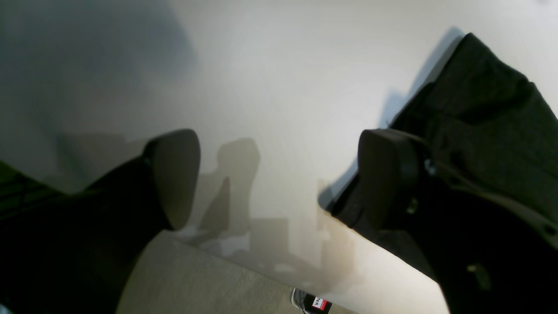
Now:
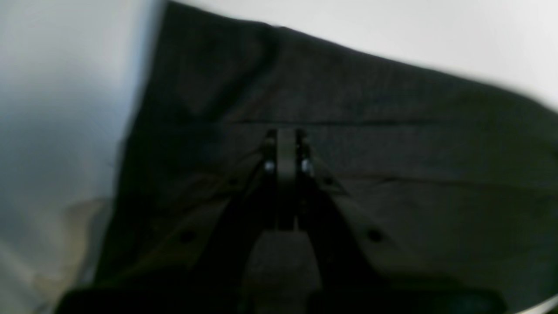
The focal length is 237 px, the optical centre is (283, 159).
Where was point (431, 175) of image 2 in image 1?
out of view
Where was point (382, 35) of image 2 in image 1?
out of view
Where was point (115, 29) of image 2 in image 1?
[419, 42]
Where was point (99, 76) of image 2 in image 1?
[397, 68]
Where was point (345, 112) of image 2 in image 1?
[536, 154]
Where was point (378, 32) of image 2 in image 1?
out of view
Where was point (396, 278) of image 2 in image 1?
on the gripper
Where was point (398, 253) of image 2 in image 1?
on the gripper
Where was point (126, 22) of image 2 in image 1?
[427, 41]
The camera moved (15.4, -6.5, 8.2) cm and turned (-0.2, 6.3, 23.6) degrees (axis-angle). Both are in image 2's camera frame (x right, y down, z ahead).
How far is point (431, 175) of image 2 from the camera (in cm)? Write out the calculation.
Match in image 1: out of view, so can't triangulate
Estimated depth ~ 18.3 cm
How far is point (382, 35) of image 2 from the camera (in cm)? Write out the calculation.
Match in image 1: out of view, so can't triangulate
Estimated depth ~ 17.4 cm
